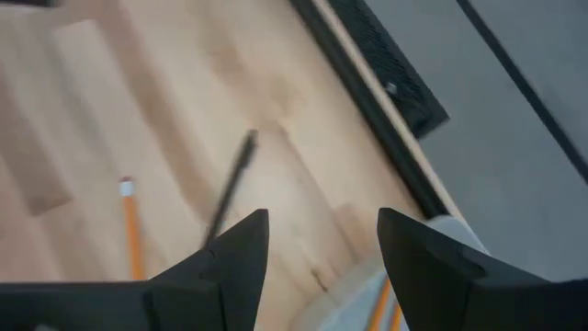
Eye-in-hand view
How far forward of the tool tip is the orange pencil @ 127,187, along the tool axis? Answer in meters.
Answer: approximately 0.179 m
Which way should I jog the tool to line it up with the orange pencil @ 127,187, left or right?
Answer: left
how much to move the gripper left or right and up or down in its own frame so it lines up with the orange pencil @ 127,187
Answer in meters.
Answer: left 0.181 m, down 0.069 m
